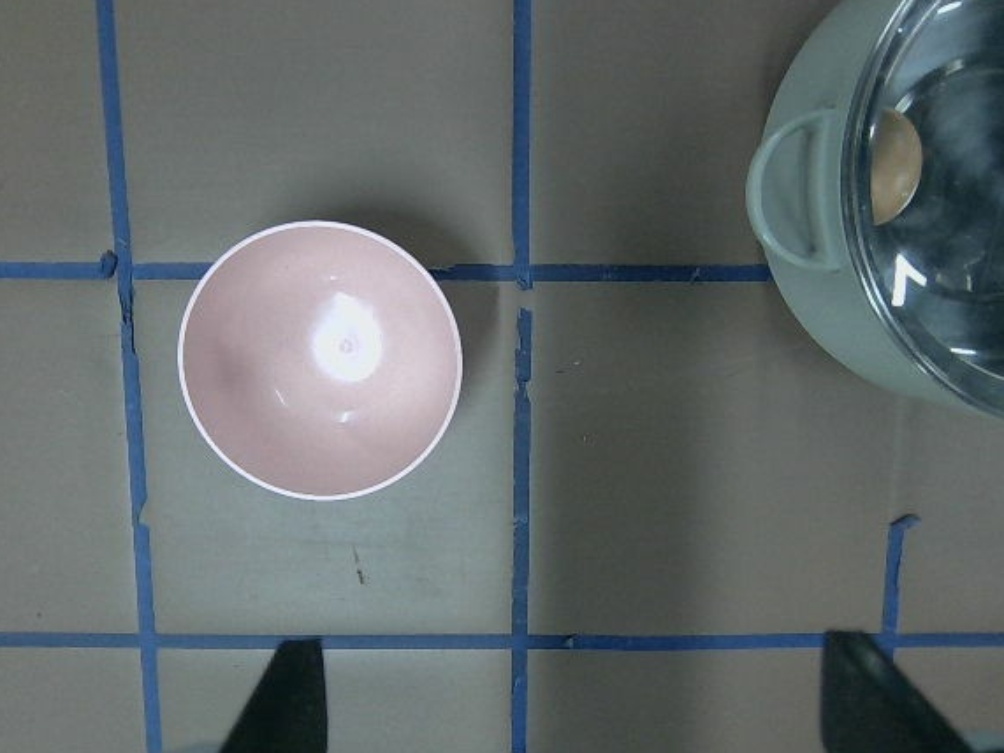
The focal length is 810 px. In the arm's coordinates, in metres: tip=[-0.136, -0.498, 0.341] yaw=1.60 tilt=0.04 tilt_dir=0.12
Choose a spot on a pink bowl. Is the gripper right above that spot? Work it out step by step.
Pink bowl: pixel (320, 366)
Spot straight below the gripper: (522, 376)
Error right in the image ≈ -0.122 m
Error up in the image ≈ 0.009 m
Image right, in the arm's axes = (cos(yaw), sin(yaw)) = (cos(1.60), sin(1.60)) = (-0.029, 1.000)
Image up, in the arm's axes = (-sin(yaw), cos(yaw)) = (-1.000, -0.029)
Move = error right * image right + error up * image up = -0.122 * (-0.029, 1.000) + 0.009 * (-1.000, -0.029) = (-0.005, -0.122) m
Target = tip + move = (-0.136, -0.498) + (-0.005, -0.122) = (-0.141, -0.620) m
Length of the move = sqrt((-0.005)^2 + (-0.122)^2) = 0.122 m
Lined up (within 0.02 m)? 0.122 >= 0.02, so no
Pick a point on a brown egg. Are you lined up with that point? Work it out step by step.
Brown egg: pixel (895, 169)
Spot straight below the gripper: (522, 376)
Error right in the image ≈ 0.186 m
Error up in the image ≈ 0.115 m
Image right, in the arm's axes = (cos(yaw), sin(yaw)) = (cos(1.60), sin(1.60)) = (-0.029, 1.000)
Image up, in the arm's axes = (-sin(yaw), cos(yaw)) = (-1.000, -0.029)
Move = error right * image right + error up * image up = 0.186 * (-0.029, 1.000) + 0.115 * (-1.000, -0.029) = (-0.120, 0.183) m
Target = tip + move = (-0.136, -0.498) + (-0.120, 0.183) = (-0.256, -0.315) m
Length of the move = sqrt((-0.120)^2 + 0.183^2) = 0.219 m
Lined up (within 0.02 m)? 0.219 >= 0.02, so no
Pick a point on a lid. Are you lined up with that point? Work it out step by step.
Lid: pixel (953, 129)
Spot straight below the gripper: (522, 376)
Error right in the image ≈ 0.237 m
Error up in the image ≈ 0.140 m
Image right, in the arm's axes = (cos(yaw), sin(yaw)) = (cos(1.60), sin(1.60)) = (-0.029, 1.000)
Image up, in the arm's axes = (-sin(yaw), cos(yaw)) = (-1.000, -0.029)
Move = error right * image right + error up * image up = 0.237 * (-0.029, 1.000) + 0.140 * (-1.000, -0.029) = (-0.147, 0.233) m
Target = tip + move = (-0.136, -0.498) + (-0.147, 0.233) = (-0.283, -0.265) m
Length of the move = sqrt((-0.147)^2 + 0.233^2) = 0.275 m
Lined up (within 0.02 m)? 0.275 >= 0.02, so no
